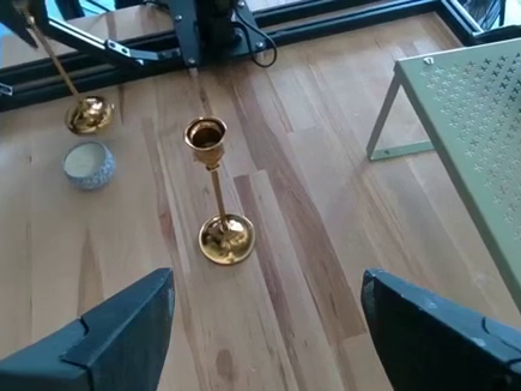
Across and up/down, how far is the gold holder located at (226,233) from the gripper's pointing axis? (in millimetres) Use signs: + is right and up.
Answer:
-25, -123
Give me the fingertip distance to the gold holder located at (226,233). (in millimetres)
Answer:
348
